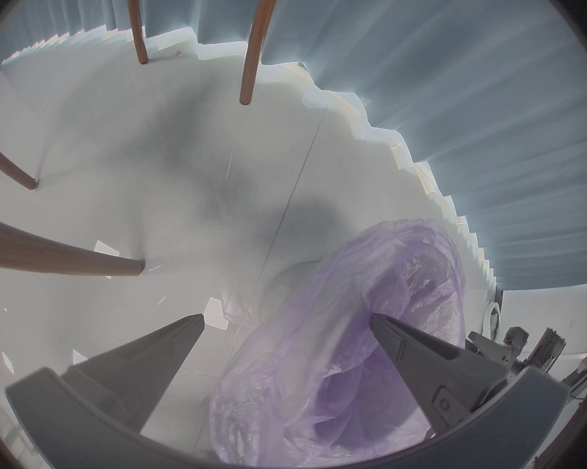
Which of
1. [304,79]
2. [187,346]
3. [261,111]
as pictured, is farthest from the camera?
[304,79]

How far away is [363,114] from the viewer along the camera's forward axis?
50.2cm

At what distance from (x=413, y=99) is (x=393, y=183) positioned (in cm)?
26.1

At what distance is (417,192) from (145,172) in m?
0.81

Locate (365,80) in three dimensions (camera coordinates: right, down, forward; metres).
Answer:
(0.218, -0.453, 0.394)

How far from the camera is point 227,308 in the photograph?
11.49 inches

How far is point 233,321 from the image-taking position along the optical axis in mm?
292

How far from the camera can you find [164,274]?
0.26 meters

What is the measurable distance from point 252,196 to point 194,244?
14.2 cm

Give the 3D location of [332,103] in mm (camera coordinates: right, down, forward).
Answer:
(125, -407, 465)

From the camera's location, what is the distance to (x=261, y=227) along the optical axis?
0.34m

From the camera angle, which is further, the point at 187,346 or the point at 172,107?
the point at 172,107

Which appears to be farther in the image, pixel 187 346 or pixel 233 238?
pixel 233 238

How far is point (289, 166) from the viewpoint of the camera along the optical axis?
0.38m

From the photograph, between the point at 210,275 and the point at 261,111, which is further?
the point at 261,111

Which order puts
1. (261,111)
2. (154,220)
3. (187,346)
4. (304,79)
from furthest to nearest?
(304,79)
(261,111)
(154,220)
(187,346)

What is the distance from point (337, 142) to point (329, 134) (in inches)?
1.24

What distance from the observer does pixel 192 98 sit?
302 mm

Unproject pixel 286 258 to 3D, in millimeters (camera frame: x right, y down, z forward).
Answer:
(-14, 47, 347)

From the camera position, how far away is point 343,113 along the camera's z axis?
47.5 centimetres

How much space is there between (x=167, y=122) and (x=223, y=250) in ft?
0.99

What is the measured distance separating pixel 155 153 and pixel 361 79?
56.8 centimetres

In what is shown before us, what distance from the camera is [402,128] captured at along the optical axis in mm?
507
